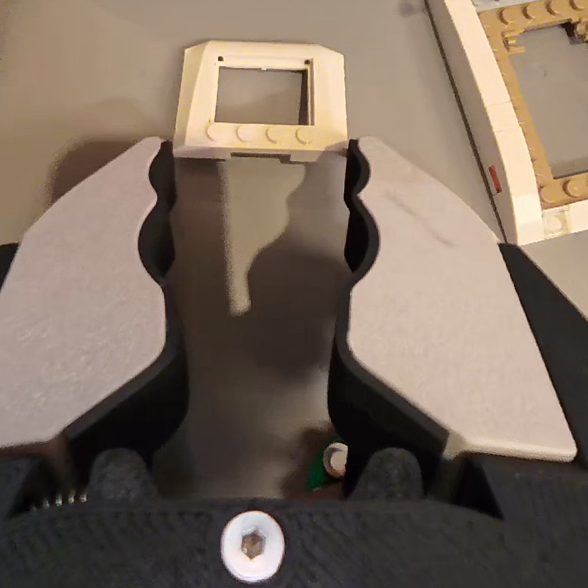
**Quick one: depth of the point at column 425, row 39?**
0.159 metres

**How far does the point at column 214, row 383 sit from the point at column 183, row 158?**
0.064 metres

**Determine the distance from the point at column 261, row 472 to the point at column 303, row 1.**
0.138 metres

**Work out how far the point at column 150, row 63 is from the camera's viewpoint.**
0.149 metres

